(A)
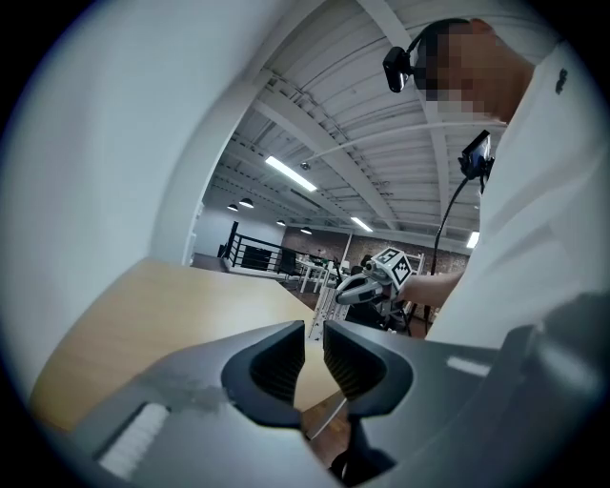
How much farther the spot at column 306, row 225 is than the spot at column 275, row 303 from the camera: 423 cm.
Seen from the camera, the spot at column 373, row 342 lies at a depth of 7 cm.
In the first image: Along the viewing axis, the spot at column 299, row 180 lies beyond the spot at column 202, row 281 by 204 cm.
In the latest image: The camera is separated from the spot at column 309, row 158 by 231 cm.
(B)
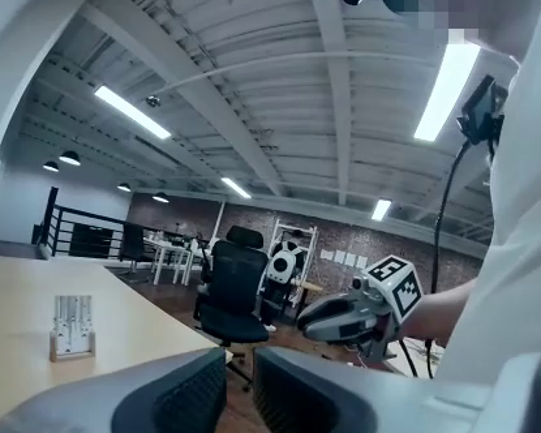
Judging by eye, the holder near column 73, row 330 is 25 cm from the camera.
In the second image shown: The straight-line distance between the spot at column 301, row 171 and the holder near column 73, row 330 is 447 cm.
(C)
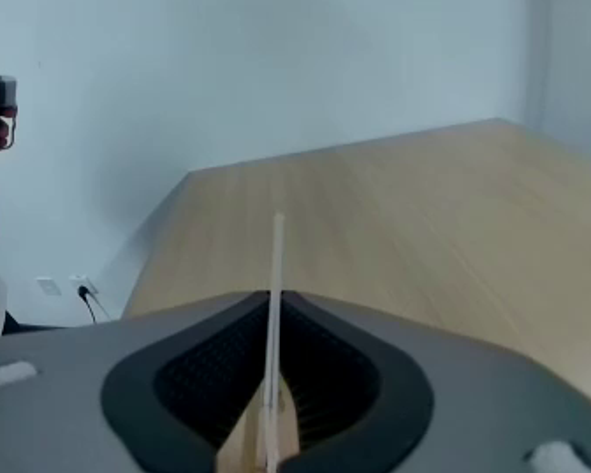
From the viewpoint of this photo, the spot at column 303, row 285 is 34 cm away.
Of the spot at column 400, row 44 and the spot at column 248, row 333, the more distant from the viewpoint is the spot at column 400, row 44.
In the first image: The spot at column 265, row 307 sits 72 cm from the camera.
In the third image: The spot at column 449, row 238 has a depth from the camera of 37 cm.
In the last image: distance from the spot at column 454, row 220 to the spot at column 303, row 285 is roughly 26 cm
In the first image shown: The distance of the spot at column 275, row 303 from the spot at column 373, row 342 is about 83 cm.
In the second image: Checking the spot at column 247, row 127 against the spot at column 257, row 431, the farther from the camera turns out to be the spot at column 247, row 127.
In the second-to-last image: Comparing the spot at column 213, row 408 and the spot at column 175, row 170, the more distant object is the spot at column 175, row 170.
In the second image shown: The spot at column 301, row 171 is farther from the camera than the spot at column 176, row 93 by 189 cm.
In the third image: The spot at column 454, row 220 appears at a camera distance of 39 cm.
